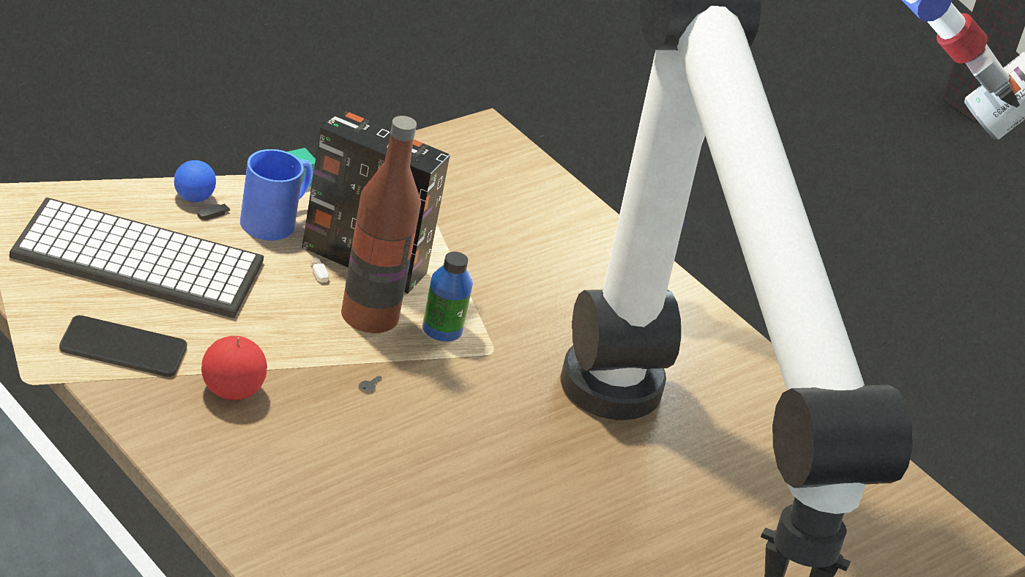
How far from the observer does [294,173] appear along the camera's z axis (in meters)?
3.126

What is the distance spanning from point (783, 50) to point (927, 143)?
1.450ft

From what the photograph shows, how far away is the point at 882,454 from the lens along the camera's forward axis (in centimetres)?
235.7

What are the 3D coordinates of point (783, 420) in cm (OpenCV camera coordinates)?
(27.8, 13.6, 239.8)

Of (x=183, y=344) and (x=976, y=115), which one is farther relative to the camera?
(x=976, y=115)

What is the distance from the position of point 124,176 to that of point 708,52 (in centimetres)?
231.2

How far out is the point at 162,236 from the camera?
3.058 metres

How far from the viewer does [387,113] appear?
5.052m

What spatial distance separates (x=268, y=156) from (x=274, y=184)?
7.1cm

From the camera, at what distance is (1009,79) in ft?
10.473

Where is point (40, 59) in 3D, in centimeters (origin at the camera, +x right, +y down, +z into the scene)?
(-100.6, -48.8, 498.0)

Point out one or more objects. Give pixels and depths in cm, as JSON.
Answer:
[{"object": "phone", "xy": [123, 345], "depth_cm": 288.3}, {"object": "ball", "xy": [195, 181], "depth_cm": 312.0}]

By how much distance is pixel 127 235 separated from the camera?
3.047 meters

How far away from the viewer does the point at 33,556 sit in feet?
8.428

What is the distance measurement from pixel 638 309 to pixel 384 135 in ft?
1.354

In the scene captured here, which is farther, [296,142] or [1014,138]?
[1014,138]

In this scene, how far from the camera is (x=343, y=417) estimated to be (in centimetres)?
286.4

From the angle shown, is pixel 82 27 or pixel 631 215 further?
pixel 82 27
